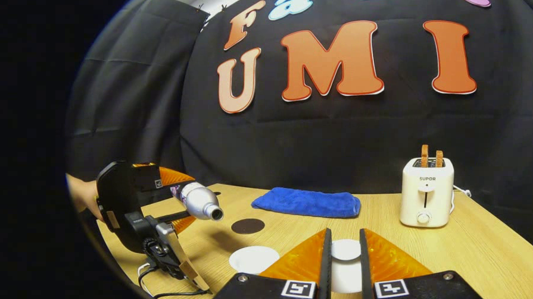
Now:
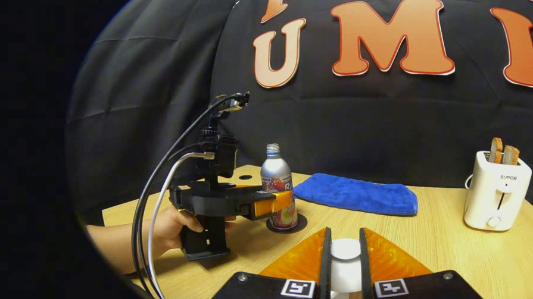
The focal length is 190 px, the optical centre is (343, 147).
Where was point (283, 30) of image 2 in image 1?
[242, 58]
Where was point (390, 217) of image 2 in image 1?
[334, 219]
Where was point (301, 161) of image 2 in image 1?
[262, 178]
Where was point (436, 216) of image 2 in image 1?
[375, 217]
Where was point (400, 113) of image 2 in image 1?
[339, 130]
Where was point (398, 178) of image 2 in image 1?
[346, 188]
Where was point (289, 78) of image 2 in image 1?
[247, 104]
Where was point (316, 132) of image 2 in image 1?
[272, 151]
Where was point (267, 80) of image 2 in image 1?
[229, 106]
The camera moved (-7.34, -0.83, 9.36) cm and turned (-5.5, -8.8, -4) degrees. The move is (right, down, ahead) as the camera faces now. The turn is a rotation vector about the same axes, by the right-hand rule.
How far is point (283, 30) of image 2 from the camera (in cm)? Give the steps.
Match in image 1: (242, 58)
Lens distortion: too large to triangulate
Depth ~ 64.1 cm
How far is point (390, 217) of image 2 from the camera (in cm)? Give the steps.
Match in image 1: (334, 219)
Lens distortion: too large to triangulate
Depth ~ 41.2 cm
